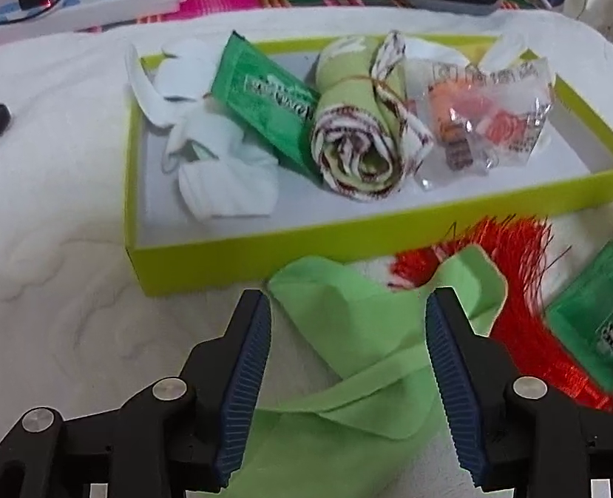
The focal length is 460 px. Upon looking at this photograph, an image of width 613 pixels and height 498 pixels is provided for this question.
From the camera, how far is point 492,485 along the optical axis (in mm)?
69

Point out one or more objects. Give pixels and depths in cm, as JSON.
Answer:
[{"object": "rolled patterned cloth", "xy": [359, 132], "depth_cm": 20.3}, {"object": "light green cloth", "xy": [347, 391], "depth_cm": 16.7}, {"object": "lime-green tray", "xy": [384, 232], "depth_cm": 19.6}]

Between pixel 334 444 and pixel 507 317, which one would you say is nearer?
pixel 334 444

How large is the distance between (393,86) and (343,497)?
0.199m

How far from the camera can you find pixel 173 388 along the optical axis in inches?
3.22

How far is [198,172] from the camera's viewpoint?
199mm

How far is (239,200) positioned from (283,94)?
7.7 cm

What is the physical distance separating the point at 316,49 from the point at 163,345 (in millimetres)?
205

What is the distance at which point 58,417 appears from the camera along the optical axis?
0.074 m

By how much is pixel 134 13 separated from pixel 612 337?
1.526ft

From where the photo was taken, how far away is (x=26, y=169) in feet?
0.776

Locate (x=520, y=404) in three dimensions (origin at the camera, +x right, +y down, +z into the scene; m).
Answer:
(0.038, 0.029, 0.073)

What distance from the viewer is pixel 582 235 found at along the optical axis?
0.744ft

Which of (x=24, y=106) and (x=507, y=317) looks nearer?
(x=507, y=317)

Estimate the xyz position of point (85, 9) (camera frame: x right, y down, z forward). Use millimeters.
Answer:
(-222, -221, 361)

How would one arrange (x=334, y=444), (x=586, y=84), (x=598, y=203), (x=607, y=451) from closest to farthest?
1. (x=607, y=451)
2. (x=334, y=444)
3. (x=598, y=203)
4. (x=586, y=84)

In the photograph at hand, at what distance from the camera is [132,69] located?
0.756ft

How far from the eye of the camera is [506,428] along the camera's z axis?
7.3cm
